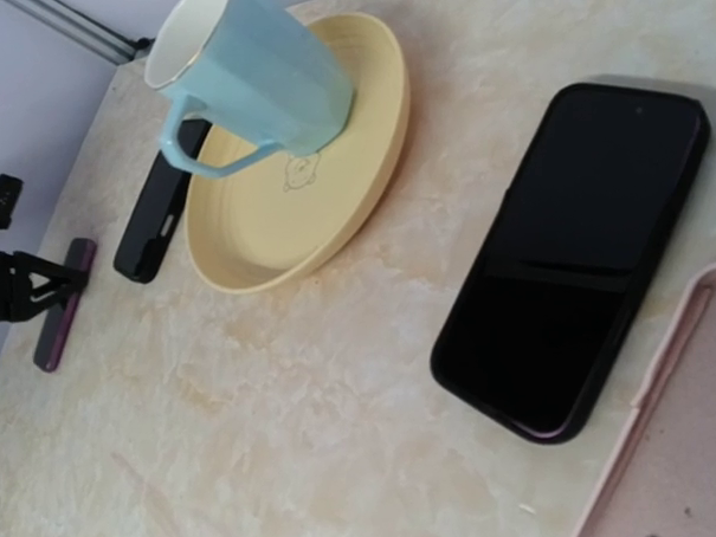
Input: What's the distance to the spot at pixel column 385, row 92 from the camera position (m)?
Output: ~0.356 m
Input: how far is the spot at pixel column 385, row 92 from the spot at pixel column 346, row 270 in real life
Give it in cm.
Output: ~11.1 cm
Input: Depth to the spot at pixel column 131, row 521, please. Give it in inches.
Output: ~15.8 in
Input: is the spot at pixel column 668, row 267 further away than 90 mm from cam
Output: Yep
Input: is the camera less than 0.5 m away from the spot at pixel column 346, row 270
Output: Yep
